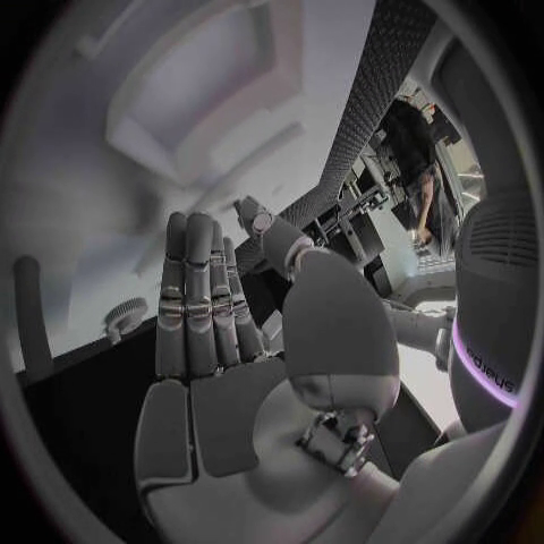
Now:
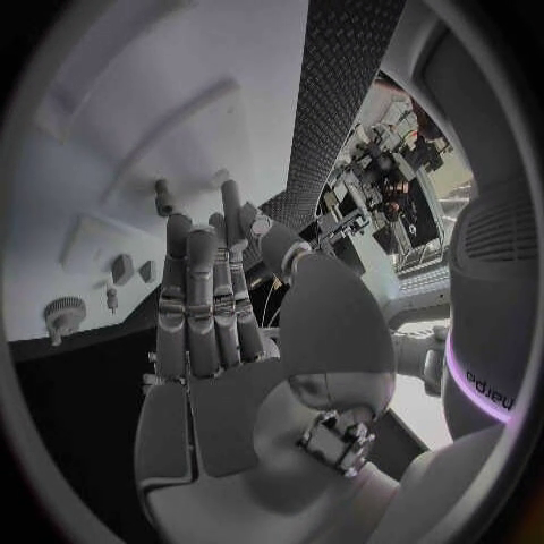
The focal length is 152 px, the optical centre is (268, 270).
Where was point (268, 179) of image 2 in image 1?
[305, 182]
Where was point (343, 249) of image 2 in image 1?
[362, 226]
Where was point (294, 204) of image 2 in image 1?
[321, 194]
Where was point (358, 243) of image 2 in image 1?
[377, 219]
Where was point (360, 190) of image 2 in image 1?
[378, 164]
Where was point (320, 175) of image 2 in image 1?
[345, 168]
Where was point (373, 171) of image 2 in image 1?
[391, 144]
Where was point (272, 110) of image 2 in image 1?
[319, 137]
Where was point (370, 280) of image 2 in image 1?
[388, 257]
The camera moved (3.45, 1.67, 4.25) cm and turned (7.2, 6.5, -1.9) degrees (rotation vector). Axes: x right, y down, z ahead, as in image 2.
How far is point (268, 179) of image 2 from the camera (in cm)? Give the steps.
In image 1: (305, 182)
Lens distortion: too large to triangulate
Depth ≈ 18.0 cm
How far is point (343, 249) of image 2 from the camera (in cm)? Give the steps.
In image 1: (362, 226)
Lens distortion: too large to triangulate
Depth ≈ 123.3 cm
